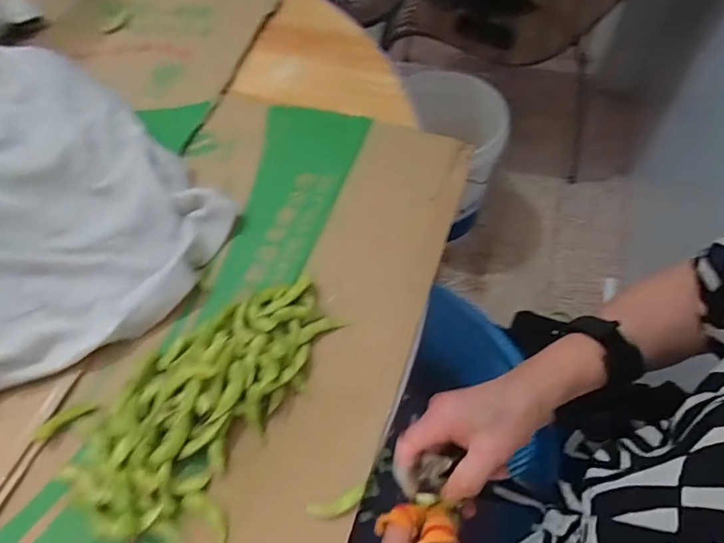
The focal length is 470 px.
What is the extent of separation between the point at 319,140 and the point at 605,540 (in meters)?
0.425

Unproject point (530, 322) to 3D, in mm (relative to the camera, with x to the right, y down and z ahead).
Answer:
(413, 125, 1160)

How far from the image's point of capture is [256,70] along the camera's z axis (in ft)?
2.020

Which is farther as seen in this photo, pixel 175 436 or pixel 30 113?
pixel 30 113

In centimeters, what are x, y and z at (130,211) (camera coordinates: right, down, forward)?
(-22.3, -5.8, 45.6)

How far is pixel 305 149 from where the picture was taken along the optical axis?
1.658 feet

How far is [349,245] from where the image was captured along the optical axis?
17.71 inches

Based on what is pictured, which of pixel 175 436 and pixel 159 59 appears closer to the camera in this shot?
pixel 175 436

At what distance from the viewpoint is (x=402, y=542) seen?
338mm

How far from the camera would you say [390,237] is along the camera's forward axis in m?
0.458

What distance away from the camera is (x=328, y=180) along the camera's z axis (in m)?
0.485

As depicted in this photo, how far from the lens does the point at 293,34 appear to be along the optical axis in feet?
2.123

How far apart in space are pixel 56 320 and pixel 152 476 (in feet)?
0.561

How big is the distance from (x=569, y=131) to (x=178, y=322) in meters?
1.379

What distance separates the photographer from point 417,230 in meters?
0.464

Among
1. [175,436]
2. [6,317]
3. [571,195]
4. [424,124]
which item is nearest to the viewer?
[175,436]

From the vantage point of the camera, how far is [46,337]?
1.305ft

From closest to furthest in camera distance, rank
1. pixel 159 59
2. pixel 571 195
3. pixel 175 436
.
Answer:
pixel 175 436 → pixel 159 59 → pixel 571 195

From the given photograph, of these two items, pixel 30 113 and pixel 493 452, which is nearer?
pixel 493 452

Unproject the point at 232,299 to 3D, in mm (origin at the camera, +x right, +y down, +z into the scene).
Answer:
(-115, 25, 421)

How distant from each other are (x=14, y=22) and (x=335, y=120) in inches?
20.46

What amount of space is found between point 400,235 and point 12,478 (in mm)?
368

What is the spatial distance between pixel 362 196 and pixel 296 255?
3.51 inches
